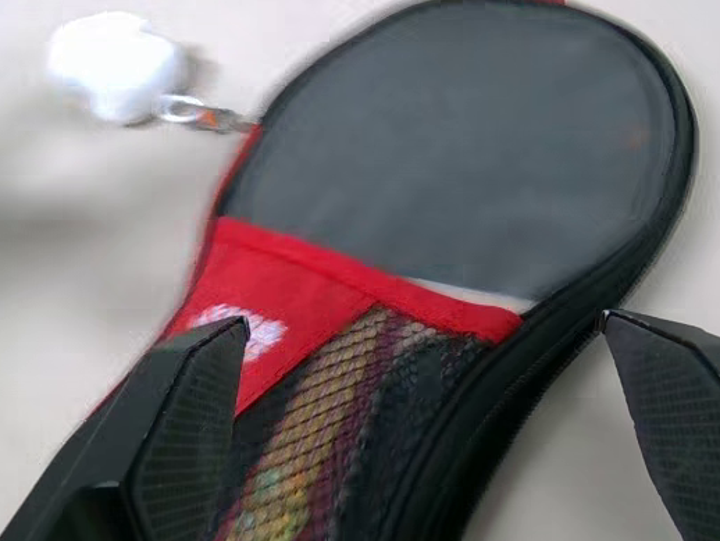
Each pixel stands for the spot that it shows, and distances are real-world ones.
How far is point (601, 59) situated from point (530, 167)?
0.217ft

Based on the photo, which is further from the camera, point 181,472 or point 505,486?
point 505,486

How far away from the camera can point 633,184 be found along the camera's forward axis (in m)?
0.191

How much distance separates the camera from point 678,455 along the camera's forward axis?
0.254 ft

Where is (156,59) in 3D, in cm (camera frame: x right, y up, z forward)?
(-11.2, 11.7, 30.6)

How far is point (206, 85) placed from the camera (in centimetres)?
31.8

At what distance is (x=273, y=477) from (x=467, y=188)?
0.410 ft

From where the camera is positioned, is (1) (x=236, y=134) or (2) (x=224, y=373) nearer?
(2) (x=224, y=373)

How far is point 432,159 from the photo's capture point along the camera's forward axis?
0.223 m

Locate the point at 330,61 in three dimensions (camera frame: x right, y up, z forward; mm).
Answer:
(-15, 105, 278)

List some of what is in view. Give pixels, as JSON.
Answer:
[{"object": "stiff paddle", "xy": [334, 469]}]

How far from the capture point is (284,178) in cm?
23.7

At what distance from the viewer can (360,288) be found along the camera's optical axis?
0.598 ft

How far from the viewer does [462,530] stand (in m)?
0.144

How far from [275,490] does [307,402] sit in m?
0.027

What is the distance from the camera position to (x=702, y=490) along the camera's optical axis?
2.82 inches

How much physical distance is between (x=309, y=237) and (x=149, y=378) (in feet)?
0.486

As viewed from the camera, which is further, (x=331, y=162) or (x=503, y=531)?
(x=331, y=162)
